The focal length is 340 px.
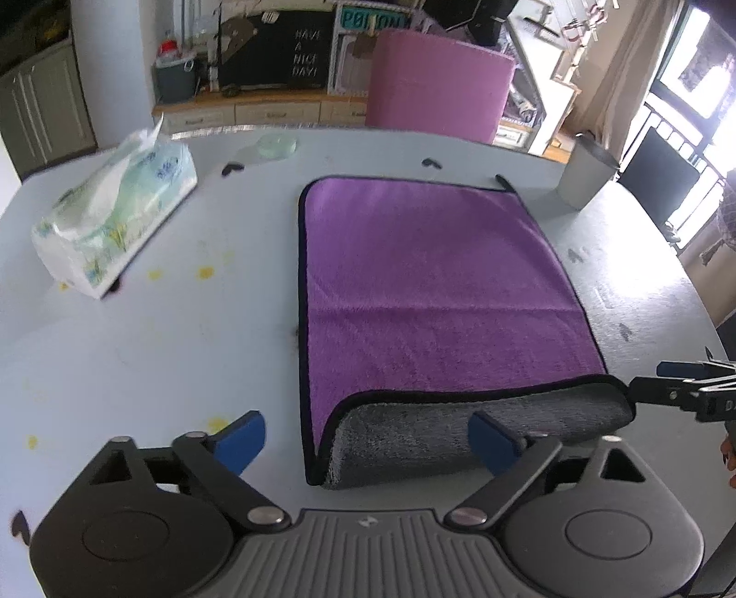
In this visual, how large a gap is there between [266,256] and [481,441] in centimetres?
24.5

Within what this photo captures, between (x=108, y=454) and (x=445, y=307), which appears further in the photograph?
(x=445, y=307)

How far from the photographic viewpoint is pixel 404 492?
0.705ft

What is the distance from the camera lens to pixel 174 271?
0.273m

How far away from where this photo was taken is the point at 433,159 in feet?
1.409

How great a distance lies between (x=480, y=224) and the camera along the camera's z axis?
0.360 metres

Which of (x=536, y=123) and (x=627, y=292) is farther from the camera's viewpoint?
(x=536, y=123)

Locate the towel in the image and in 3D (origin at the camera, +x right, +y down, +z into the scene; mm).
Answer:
[428,295], at (54, -35, 297)

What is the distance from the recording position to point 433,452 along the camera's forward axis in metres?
0.209

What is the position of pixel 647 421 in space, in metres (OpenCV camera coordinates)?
(0.307, 0.094, 0.271)

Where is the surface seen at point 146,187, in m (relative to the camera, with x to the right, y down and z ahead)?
(-0.209, -0.140, 0.255)

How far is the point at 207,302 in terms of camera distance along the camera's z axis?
0.263 metres

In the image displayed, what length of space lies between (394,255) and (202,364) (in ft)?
0.638

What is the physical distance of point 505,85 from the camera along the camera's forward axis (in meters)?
1.395

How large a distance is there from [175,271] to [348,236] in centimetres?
16.6

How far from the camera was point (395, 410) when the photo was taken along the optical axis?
22.0 centimetres

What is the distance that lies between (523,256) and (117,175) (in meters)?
0.424

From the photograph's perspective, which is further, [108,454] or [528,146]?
[528,146]
